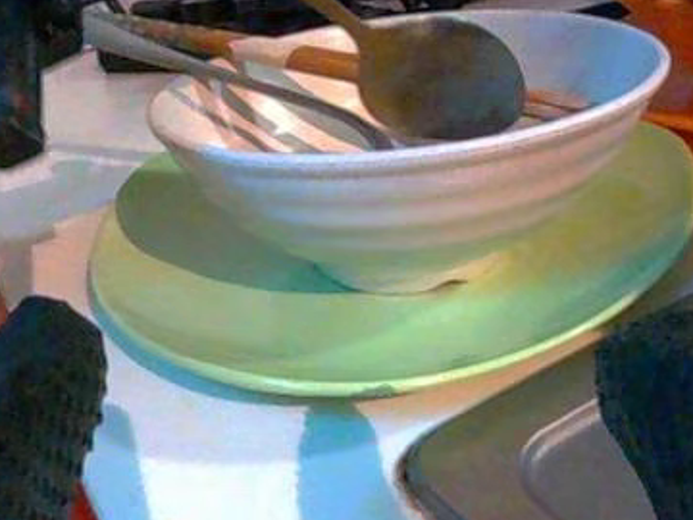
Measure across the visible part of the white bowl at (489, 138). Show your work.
Physical size ≈ 11.7 cm
Edges: (215, 204), (648, 101)
Size in the image = sqrt((648 - 215)^2 + (204 - 101)^2) = 445 px
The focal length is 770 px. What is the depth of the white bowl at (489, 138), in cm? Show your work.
Depth = focal length * physical size / size in the image = 770 * 11.7 / 445 = 20.2 cm
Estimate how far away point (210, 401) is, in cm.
22.5
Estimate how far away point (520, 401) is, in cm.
19.8
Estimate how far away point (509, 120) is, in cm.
23.1
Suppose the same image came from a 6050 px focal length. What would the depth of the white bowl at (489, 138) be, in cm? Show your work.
Depth = focal length * physical size / size in the image = 6050 * 11.7 / 445 = 159.1 cm
